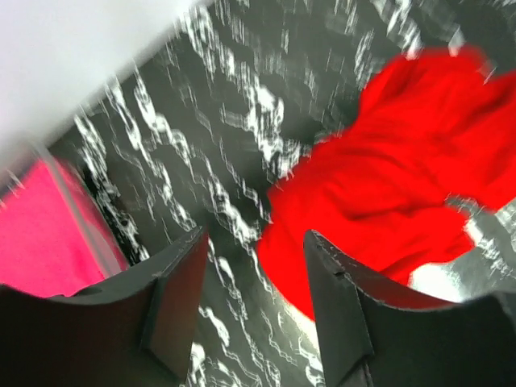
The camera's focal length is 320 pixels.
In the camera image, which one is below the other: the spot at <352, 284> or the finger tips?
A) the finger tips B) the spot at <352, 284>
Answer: B) the spot at <352, 284>
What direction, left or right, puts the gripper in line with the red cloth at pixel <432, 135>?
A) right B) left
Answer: A) right
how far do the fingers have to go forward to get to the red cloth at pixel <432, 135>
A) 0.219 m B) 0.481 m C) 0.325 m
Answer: A) 0.219 m
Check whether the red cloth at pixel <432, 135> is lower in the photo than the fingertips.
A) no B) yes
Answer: A) no
